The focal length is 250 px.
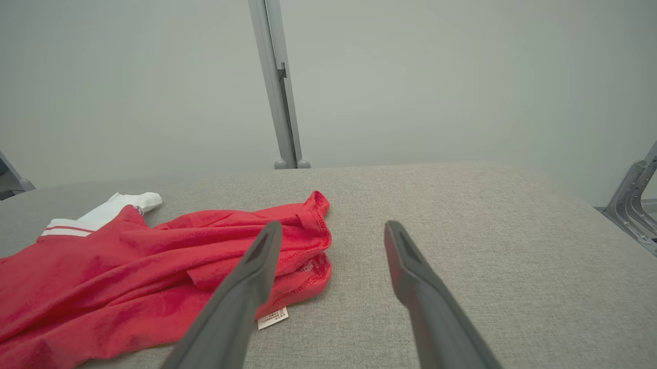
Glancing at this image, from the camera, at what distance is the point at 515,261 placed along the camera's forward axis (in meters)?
0.246

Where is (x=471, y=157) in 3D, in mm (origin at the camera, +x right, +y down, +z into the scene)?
(413, -134, 722)

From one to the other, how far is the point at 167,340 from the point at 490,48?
78.1 centimetres

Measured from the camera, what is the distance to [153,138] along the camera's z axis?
76.9 cm

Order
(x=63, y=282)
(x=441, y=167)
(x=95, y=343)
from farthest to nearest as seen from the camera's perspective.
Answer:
(x=441, y=167), (x=63, y=282), (x=95, y=343)

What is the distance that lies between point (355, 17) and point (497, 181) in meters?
0.468

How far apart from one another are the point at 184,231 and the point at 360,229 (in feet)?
0.600

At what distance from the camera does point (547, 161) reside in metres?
0.709

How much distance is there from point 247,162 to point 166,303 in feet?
2.086

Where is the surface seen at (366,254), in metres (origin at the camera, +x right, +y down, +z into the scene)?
(0.040, 0.052, 0.260)

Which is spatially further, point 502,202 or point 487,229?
point 502,202

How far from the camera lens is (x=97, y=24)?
0.599m

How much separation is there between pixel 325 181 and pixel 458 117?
18.72 inches

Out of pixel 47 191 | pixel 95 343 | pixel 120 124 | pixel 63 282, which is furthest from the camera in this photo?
pixel 120 124

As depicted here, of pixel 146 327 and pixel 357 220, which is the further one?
pixel 357 220

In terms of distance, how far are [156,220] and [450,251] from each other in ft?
1.192

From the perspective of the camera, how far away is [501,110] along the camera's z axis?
64.4 cm

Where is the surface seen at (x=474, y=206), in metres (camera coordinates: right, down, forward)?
(0.188, 0.003, 0.324)

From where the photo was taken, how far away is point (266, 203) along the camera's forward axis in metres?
0.348

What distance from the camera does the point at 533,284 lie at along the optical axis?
0.735 feet

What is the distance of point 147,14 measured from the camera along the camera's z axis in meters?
0.585

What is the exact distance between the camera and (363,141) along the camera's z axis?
2.376ft

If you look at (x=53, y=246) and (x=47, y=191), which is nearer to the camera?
(x=53, y=246)
